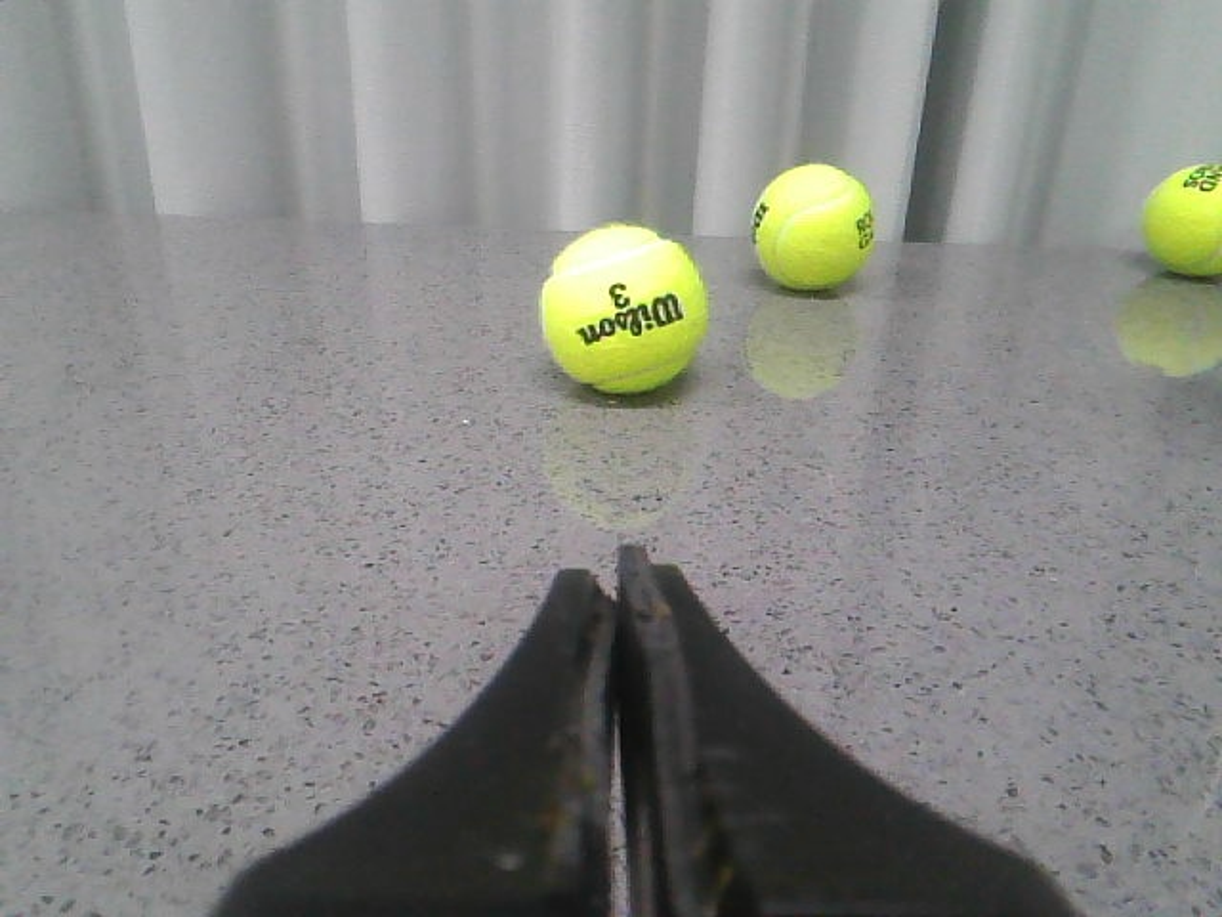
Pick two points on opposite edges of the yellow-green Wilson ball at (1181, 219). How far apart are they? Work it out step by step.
Actual size ≈ 6.0 cm
Endpoints: (1181, 170), (1181, 274)
Size in pixels = 274 − 170 = 104 px
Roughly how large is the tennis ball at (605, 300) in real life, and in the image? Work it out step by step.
Actual size ≈ 6.6 cm
Endpoints: (550, 273), (697, 346)
Size in pixels = √((697 − 550)² + (346 − 273)²) = 164 px
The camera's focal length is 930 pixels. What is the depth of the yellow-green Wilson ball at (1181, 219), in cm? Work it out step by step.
Distance from the camera = focal length × actual size / size in pixels = 930 × 6.0 / 104 = 53.7 cm
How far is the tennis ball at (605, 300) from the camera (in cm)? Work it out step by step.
Distance from the camera = focal length × actual size / size in pixels = 930 × 6.6 / 164 = 37.4 cm
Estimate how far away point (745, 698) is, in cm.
8.3
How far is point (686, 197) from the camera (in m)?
0.651
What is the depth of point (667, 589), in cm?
10.9
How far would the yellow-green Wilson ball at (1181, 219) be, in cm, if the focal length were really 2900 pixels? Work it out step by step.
Distance from the camera = focal length × actual size / size in pixels = 2900 × 6.0 / 104 = 167.3 cm
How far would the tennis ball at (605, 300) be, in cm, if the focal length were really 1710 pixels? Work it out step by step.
Distance from the camera = focal length × actual size / size in pixels = 1710 × 6.6 / 164 = 68.8 cm
